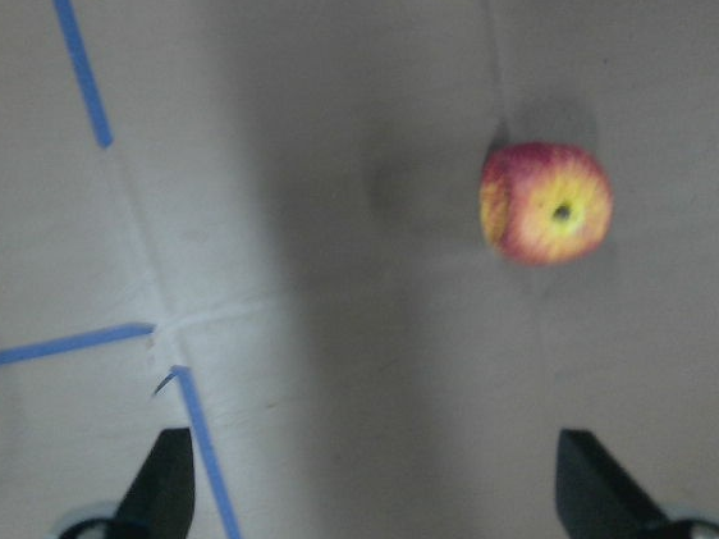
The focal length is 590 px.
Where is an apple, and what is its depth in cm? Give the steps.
Location: (546, 197)
Opposite edges: (480, 203), (612, 203)
Size in the image = 612 - 480 = 132 px
Actual size ≈ 7.1 cm
Distance = focal length * actual size / size in the image = 590 * 7.1 / 132 = 31.7 cm
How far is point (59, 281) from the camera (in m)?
0.372
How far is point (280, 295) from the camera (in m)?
0.376
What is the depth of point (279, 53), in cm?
34.3
